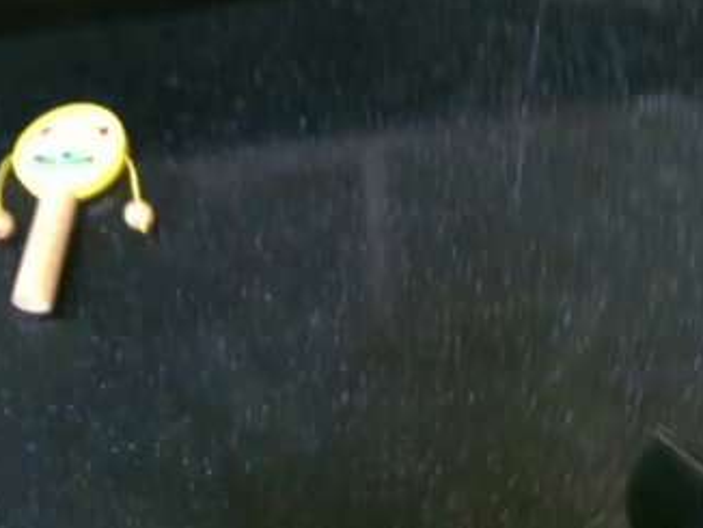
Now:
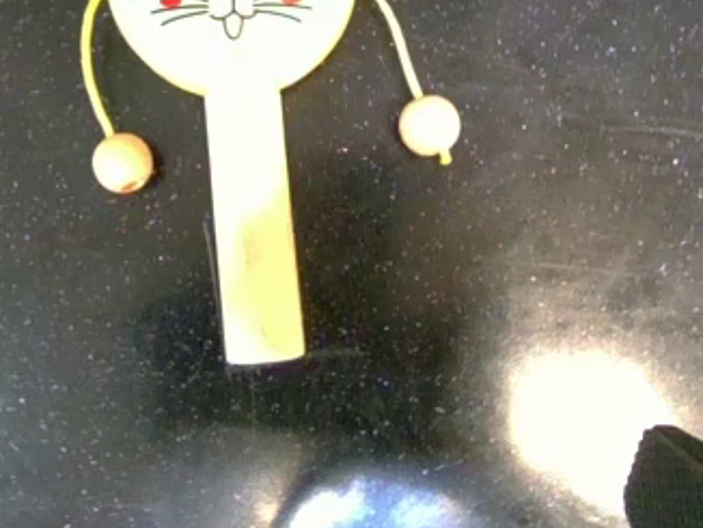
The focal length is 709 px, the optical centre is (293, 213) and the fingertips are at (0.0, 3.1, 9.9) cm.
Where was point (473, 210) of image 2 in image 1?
[157, 257]
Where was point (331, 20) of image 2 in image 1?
[103, 169]
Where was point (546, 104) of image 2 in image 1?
[201, 213]
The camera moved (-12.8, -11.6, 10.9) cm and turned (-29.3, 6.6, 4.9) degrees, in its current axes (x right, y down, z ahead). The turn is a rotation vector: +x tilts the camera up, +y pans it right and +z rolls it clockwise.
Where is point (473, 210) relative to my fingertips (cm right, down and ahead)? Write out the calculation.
In image 1: (157, 257)
Lens distortion: small
Corrected for the turn = (157, 257) rotated by (29.3, -6.6, -4.9) degrees = (37, -116)
Disparity in x = 37 - 473 = -436 px
Pixels from centre = 37 - 293 = -256 px
Depth = (focal length * move right - pixels from centre * move ahead) / disparity = (709 * (-12.8) - (-256) * 10.9) / (-436) = (-9075.2 - (-2790.4)) / (-436) = -6284.8 / (-436) = 14.4 cm
Right of the camera = (x - centre x) * depth / focal length = (473 - 293) * 14.4 / 709 = 3.7 cm
Down from the camera = (y - centre y) * depth / focal length = (210 - 213) * 14.4 / 709 = -0.1 cm
Offset = (right, down, depth) - fingertips = (3.7, -0.1, 14.4) - (0.0, 3.1, 9.9) = (3.7, -3.2, 4.5) cm
Between the fingers? no
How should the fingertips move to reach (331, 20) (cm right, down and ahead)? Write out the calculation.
In image 1: (103, 169)
Lens distortion: small
Corrected for the turn = (103, 169) rotated by (29.3, -6.6, -4.9) degrees = (-56, -230)
Disparity in x = -56 - 331 = -387 px
Pixels from centre = -56 - 293 = -349 px
Depth = (focal length * move right - pixels from centre * move ahead) / disparity = (709 * (-12.8) - (-349) * 10.9) / (-387) = (-9075.2 - (-3804.1)) / (-387) = -5271.1 / (-387) = 13.6 cm
Right of the camera = (x - centre x) * depth / focal length = (331 - 293) * 13.6 / 709 = 0.7 cm
Down from the camera = (y - centre y) * depth / focal length = (20 - 213) * 13.6 / 709 = -3.7 cm
Offset = (right, down, depth) - fingertips = (0.7, -3.7, 13.6) - (0.0, 3.1, 9.9) = (0.7, -6.8, 3.7) cm
Between the fingers? no
